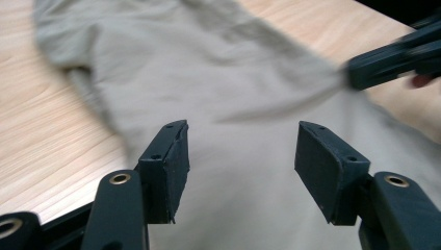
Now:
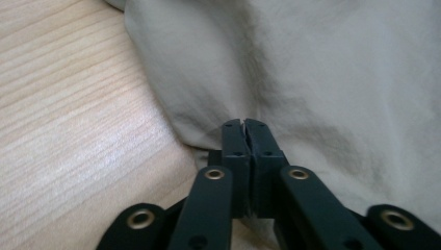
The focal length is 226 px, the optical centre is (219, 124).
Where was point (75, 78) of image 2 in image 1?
hidden
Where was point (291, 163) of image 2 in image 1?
out of view
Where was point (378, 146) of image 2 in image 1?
out of view
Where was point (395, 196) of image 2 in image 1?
out of view
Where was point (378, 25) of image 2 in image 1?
hidden
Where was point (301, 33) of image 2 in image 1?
[266, 163]
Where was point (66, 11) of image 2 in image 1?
[87, 154]
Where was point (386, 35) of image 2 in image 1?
hidden
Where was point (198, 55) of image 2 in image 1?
[186, 189]
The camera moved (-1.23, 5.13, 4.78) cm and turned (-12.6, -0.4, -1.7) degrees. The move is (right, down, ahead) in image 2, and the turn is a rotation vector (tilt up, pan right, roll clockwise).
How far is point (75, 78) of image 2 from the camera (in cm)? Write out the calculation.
In image 1: hidden, so can't triangulate
Depth by eye ≈ 12.4 cm
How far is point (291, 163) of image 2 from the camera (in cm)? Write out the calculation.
In image 1: out of view, so can't triangulate
Depth by eye ≈ 11.1 cm
